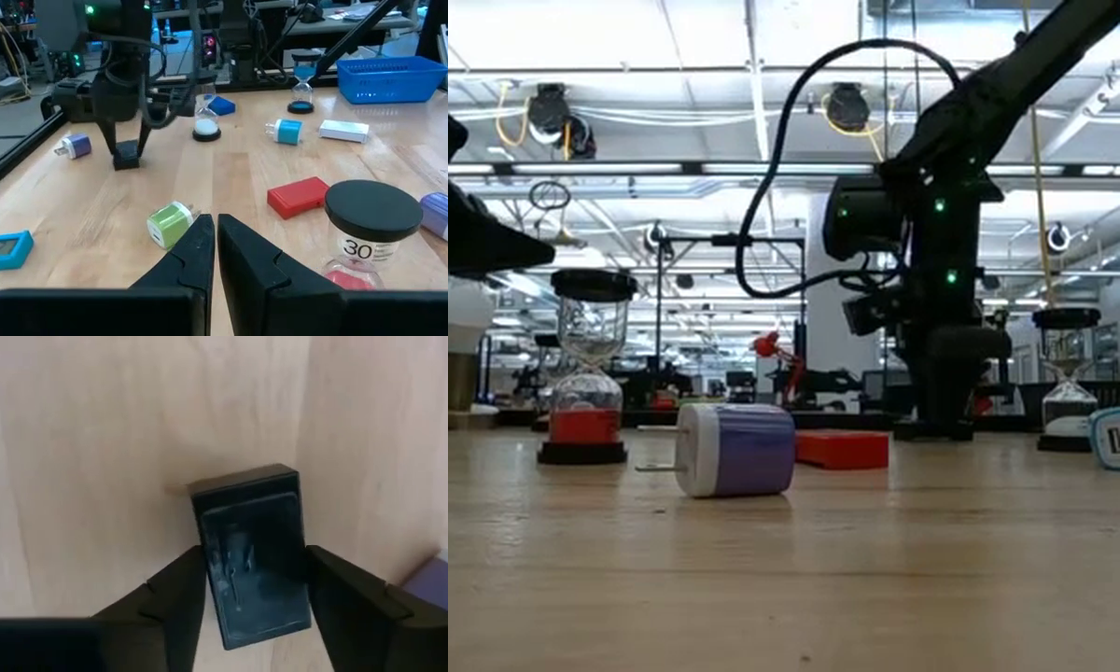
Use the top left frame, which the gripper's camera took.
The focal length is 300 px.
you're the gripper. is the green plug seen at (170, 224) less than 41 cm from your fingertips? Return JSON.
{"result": true}
